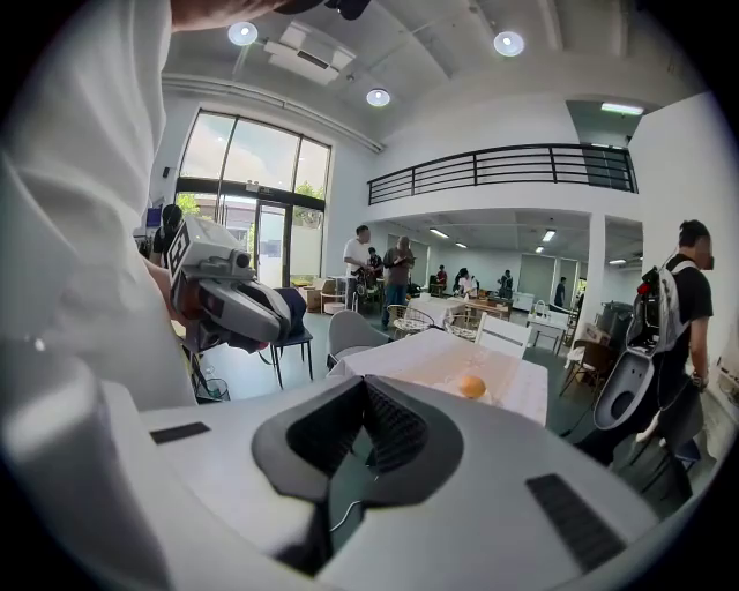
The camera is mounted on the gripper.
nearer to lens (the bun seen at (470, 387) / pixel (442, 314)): bun seen at (470, 387)
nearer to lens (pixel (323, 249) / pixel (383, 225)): pixel (323, 249)
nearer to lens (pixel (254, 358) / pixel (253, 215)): pixel (254, 358)
